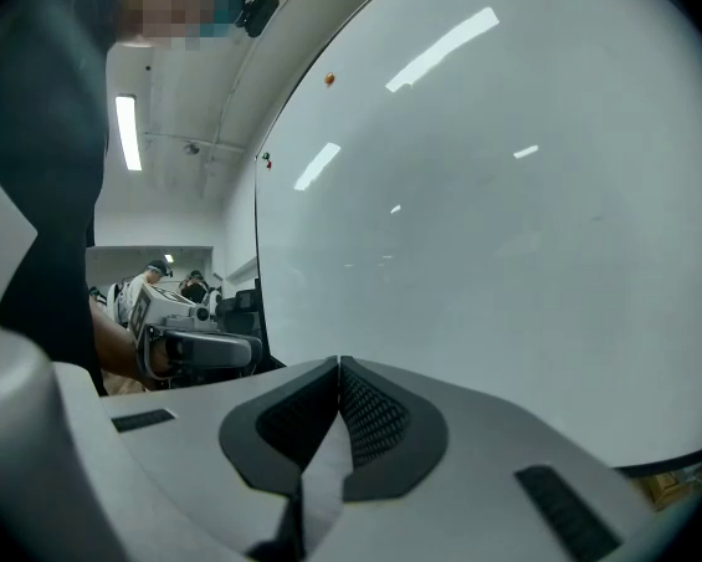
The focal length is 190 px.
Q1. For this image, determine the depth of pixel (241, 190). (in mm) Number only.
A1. 2091

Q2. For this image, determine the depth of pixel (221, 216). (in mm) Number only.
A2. 2982

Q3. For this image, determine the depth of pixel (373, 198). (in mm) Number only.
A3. 255

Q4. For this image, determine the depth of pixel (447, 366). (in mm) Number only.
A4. 198

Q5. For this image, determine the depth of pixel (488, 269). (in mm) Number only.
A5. 160

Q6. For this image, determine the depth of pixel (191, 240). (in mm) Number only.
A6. 2682

